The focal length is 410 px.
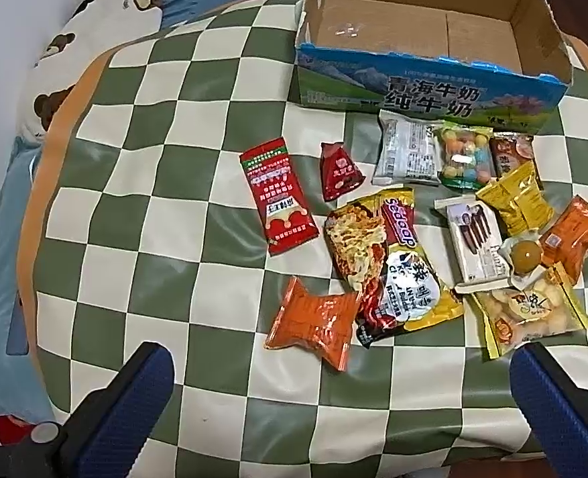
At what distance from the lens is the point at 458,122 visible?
1.740 feet

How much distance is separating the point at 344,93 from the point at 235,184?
0.621 feet

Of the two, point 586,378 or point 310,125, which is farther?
point 310,125

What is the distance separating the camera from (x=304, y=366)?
1.516 feet

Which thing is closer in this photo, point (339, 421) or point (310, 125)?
point (339, 421)

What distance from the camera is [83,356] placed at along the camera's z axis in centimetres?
49.1

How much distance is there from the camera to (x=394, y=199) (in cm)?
49.6

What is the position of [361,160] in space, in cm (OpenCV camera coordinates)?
(9.0, -10.4, 53.7)

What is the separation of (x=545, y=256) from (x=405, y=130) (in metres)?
0.25

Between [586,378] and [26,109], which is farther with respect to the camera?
[26,109]

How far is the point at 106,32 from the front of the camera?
118.8 centimetres

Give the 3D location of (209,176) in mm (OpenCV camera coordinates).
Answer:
(-116, -84, 551)

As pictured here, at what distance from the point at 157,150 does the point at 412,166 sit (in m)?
0.36

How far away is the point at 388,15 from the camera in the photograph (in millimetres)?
633

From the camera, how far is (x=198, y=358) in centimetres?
48.0

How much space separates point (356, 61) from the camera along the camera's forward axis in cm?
46.4

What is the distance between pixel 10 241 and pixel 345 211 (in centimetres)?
102.2

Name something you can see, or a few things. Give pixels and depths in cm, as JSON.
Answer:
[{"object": "empty cardboard milk box", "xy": [432, 38], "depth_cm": 60.4}, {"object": "long red packet", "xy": [275, 194], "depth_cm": 52.3}, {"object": "chocolate stick pack", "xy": [477, 240], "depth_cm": 47.1}, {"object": "green-and-white checked mat", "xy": [177, 146], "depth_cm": 57.3}, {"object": "noodle packet", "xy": [391, 266], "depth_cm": 46.7}, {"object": "yellow packet", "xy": [515, 199], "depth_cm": 47.5}]
